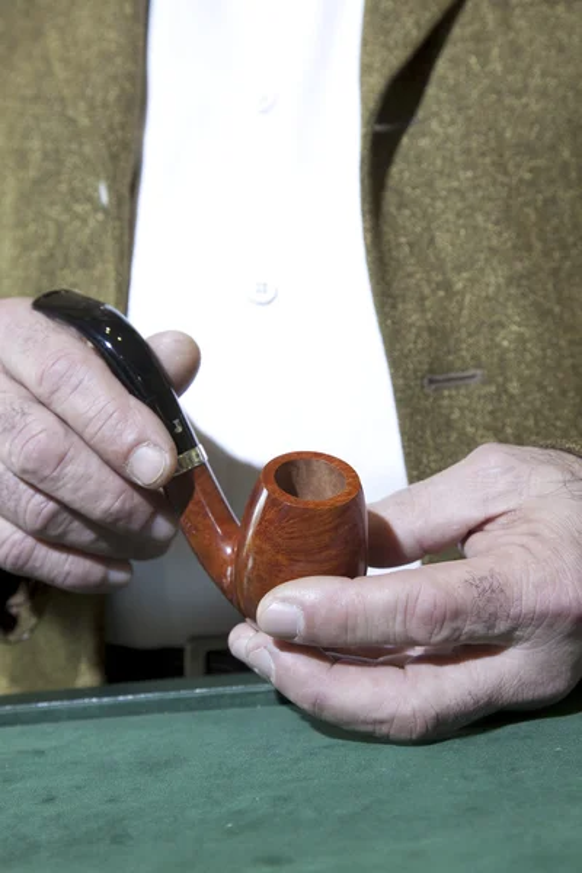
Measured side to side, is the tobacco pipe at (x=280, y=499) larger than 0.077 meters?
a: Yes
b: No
b
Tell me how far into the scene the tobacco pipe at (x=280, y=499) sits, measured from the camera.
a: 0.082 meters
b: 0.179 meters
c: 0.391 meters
c
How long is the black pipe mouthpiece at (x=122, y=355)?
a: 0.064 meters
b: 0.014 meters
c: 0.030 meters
a
